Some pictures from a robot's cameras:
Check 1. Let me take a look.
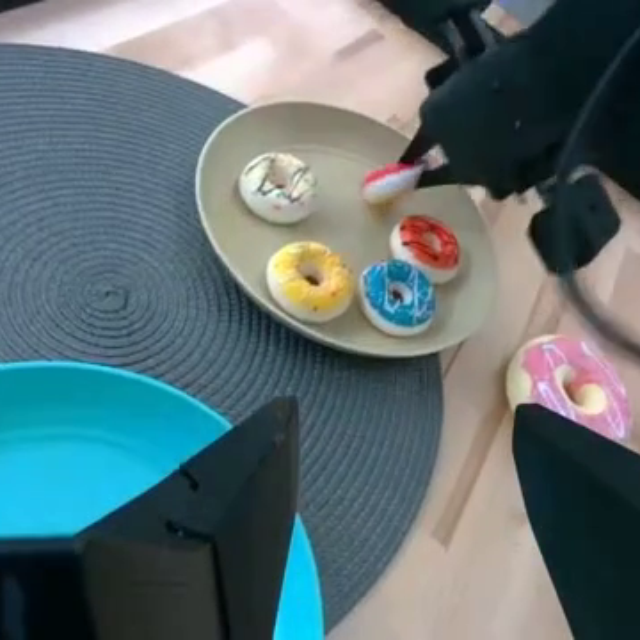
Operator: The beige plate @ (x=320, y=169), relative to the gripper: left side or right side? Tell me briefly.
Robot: The answer is left.
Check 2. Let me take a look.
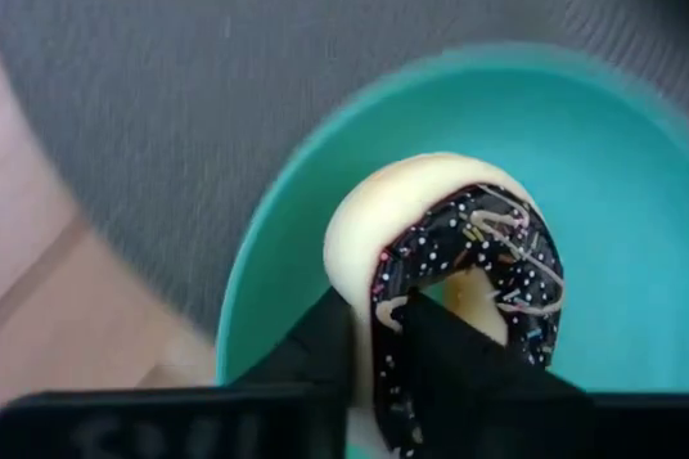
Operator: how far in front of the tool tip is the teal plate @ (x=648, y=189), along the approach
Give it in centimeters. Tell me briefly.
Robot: That'd be 5.6 cm.
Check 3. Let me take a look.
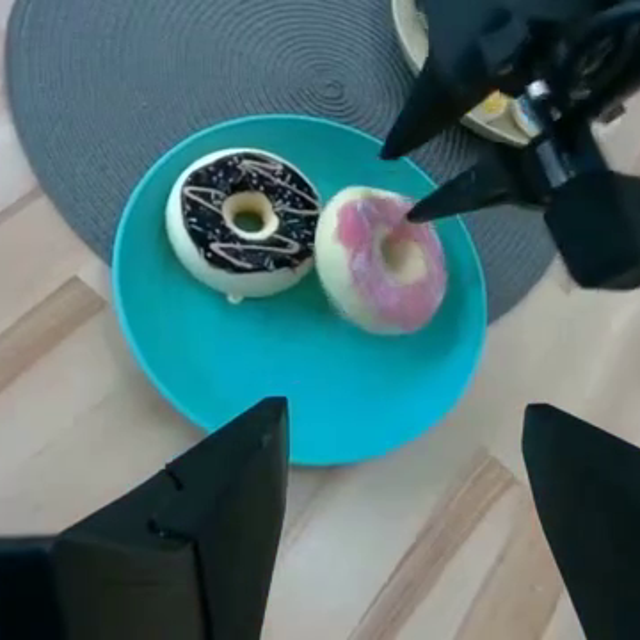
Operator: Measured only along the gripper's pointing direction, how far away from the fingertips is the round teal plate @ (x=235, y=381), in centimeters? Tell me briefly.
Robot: Estimated 15.7 cm.
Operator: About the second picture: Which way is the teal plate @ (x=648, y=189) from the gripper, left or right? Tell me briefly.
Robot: That's right.
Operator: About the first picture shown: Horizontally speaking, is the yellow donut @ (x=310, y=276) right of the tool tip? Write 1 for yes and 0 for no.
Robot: 0
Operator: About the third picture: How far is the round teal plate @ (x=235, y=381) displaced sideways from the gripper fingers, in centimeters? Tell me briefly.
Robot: About 7.2 cm left, I think.
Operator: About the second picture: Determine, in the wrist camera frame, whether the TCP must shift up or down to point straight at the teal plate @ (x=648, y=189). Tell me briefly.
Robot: Up from the camera's view.
